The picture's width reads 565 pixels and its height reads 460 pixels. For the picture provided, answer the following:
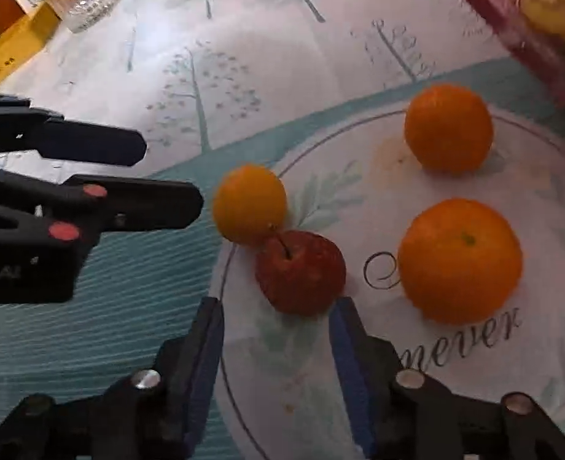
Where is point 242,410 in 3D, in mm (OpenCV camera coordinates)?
(-16, 75, 143)

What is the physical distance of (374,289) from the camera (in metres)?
0.150

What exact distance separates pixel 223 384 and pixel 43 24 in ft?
1.925

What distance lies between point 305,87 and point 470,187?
0.114 meters

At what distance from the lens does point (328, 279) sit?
0.137 meters

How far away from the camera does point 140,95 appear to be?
26.5cm

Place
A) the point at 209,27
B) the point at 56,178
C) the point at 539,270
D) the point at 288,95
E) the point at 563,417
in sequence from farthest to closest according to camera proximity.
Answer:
1. the point at 209,27
2. the point at 56,178
3. the point at 288,95
4. the point at 539,270
5. the point at 563,417

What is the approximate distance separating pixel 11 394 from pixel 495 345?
10.57 inches

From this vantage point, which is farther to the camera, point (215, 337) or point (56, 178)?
point (56, 178)

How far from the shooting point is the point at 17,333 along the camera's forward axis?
0.650 feet

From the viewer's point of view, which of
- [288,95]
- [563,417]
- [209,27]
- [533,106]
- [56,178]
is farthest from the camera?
[209,27]

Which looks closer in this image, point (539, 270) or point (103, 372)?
point (539, 270)

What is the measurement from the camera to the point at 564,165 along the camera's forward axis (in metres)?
0.145

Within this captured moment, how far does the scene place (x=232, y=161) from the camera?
0.205m

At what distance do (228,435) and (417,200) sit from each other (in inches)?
5.17

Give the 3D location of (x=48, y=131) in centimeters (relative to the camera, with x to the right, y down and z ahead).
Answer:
(-10.3, -4.2, 13.8)

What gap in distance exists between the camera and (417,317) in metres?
0.140

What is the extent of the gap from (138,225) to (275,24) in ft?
0.700

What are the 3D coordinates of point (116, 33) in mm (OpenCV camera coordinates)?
(-187, -218, 349)

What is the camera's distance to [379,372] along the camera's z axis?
82 millimetres

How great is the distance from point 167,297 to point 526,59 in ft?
0.602

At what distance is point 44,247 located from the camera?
7.2 cm
